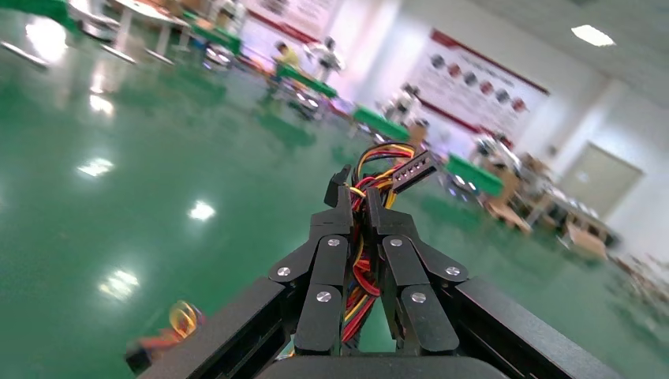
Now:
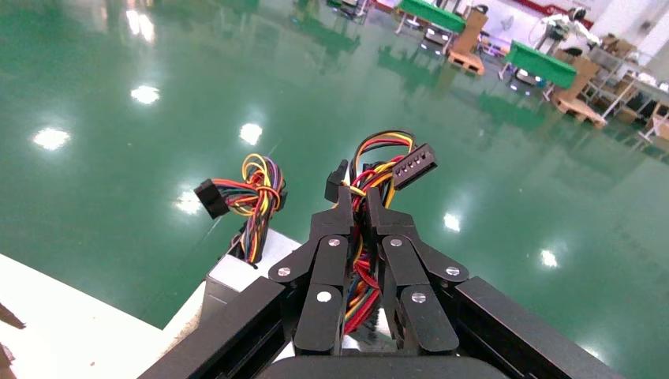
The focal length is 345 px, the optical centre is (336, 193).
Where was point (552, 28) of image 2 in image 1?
[481, 145]
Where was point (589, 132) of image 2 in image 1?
[518, 236]
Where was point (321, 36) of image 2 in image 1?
[280, 132]
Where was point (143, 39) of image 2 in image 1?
[102, 120]
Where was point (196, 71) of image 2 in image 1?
[152, 156]
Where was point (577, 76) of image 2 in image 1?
[504, 186]
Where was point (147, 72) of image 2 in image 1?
[101, 153]
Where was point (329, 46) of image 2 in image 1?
[287, 141]
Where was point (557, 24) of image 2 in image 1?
[485, 144]
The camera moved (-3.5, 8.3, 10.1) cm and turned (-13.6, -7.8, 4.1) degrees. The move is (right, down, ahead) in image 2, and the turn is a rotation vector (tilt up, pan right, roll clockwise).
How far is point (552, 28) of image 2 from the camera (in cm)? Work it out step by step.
In image 1: (481, 145)
Lens distortion: small
Corrected for the turn = (481, 145) rotated by (13.6, 7.8, -4.1) degrees = (546, 36)
Disparity in y = 36 - 28 = 8 px, too small to triangulate
Depth ≈ 517.5 cm
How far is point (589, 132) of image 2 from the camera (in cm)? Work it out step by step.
In image 1: (518, 236)
Lens distortion: small
Corrected for the turn = (518, 236) rotated by (13.6, 7.8, -4.1) degrees = (584, 138)
Disparity in y = 138 - 132 = 6 px, too small to triangulate
Depth ≈ 457.5 cm
